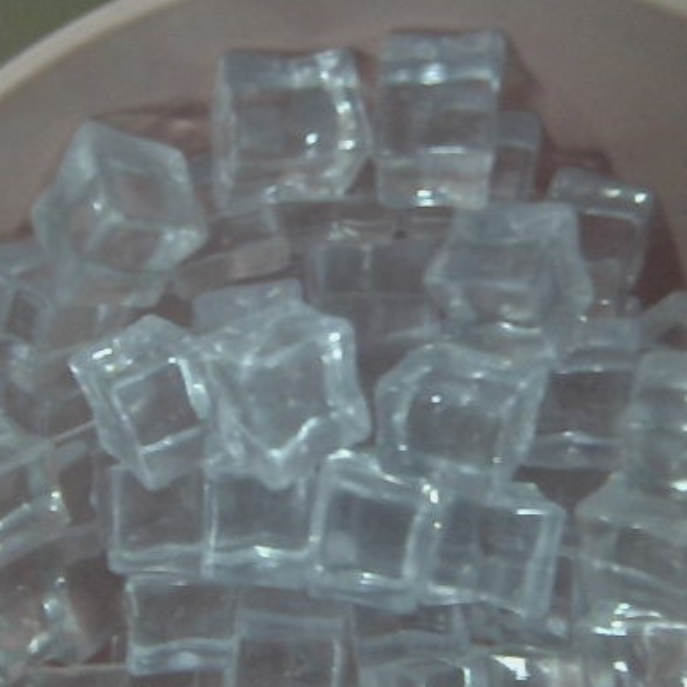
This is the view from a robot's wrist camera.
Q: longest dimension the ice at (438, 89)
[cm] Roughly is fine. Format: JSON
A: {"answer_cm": 3}
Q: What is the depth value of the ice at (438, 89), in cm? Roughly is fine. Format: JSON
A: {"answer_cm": 13}
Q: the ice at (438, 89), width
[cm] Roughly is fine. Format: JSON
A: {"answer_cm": 2}
